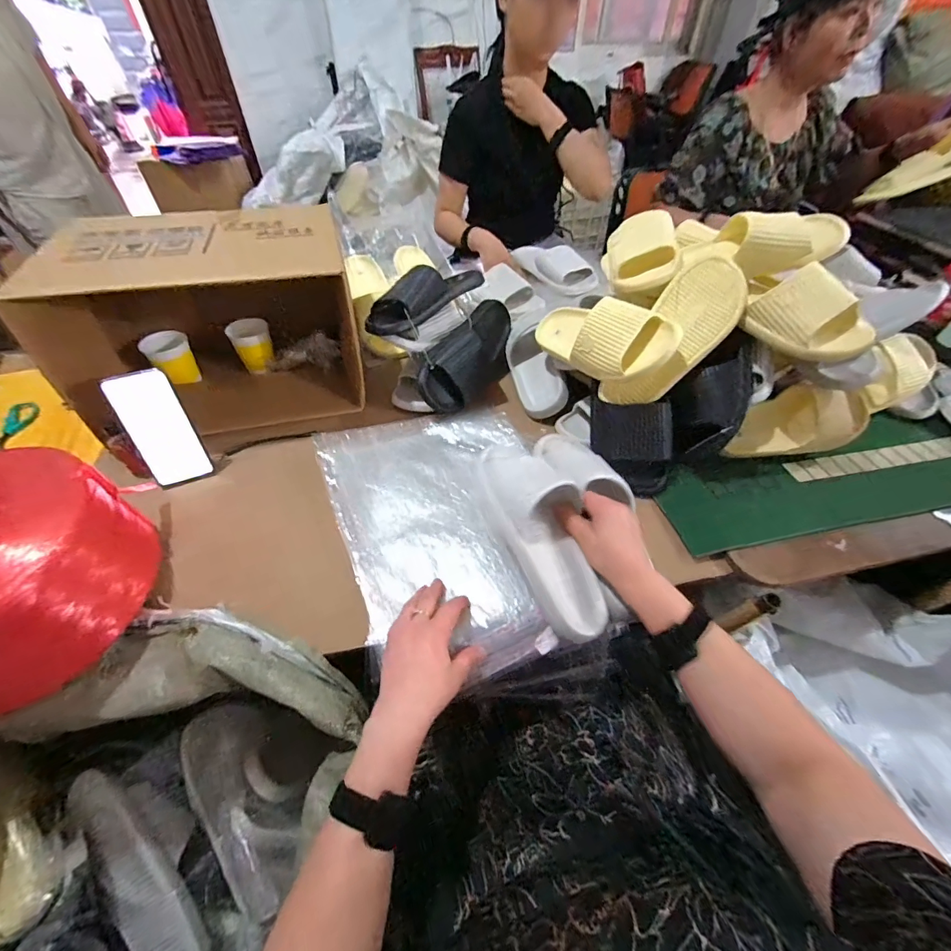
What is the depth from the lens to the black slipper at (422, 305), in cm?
71.6
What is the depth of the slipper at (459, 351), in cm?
74.5
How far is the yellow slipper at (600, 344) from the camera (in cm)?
62.4
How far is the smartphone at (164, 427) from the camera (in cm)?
57.5
